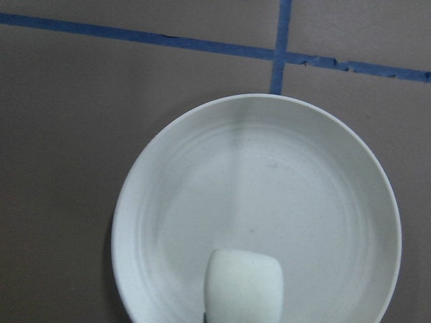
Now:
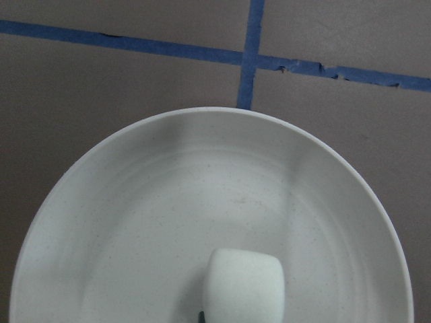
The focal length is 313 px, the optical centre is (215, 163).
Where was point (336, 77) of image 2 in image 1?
[347, 69]
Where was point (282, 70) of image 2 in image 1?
[305, 64]
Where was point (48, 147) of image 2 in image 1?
[125, 125]
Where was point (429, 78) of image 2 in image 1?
[420, 70]
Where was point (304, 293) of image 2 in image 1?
[321, 233]
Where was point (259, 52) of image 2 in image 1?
[287, 50]
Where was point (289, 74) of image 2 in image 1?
[311, 67]
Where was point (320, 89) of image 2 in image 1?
[334, 80]
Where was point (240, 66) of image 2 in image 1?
[272, 61]
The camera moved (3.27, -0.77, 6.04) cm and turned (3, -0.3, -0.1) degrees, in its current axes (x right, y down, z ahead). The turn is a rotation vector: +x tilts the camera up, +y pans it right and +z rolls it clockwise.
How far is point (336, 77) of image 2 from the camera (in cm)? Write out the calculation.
In image 1: (347, 69)
Lens distortion: small
With the camera's turn undone = (347, 69) rotated by (-3, 0.3, 0.1) degrees = (347, 87)
Parallax in x = 347 - 336 = 11 px
Pixels from centre = 347 - 215 = 132 px
Depth = (focal length * move right - pixels from centre * move ahead) / parallax = (313 * 3.27 - 132 * 6.04) / 11 = (1023.51 - 797.28) / 11 = 226.23 / 11 = 20.6 cm
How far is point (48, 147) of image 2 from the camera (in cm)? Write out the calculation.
In image 1: (125, 125)
Lens distortion: small
With the camera's turn undone = (125, 125) rotated by (-3, 0.3, 0.1) degrees = (127, 141)
Parallax in x = 127 - 48 = 79 px
Pixels from centre = 127 - 215 = -88 px
Depth = (focal length * move right - pixels from centre * move ahead) / parallax = (313 * 3.27 - (-88) * 6.04) / 79 = (1023.51 - (-531.52)) / 79 = 1555.03 / 79 = 19.7 cm
